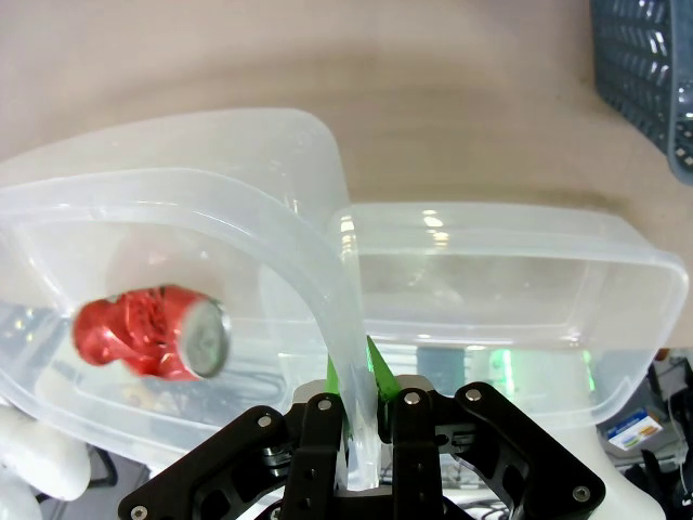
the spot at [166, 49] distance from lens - 0.27 m
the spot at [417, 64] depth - 0.26 m
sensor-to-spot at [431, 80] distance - 0.26 m
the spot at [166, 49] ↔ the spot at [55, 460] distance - 0.59 m
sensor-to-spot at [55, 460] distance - 0.43 m
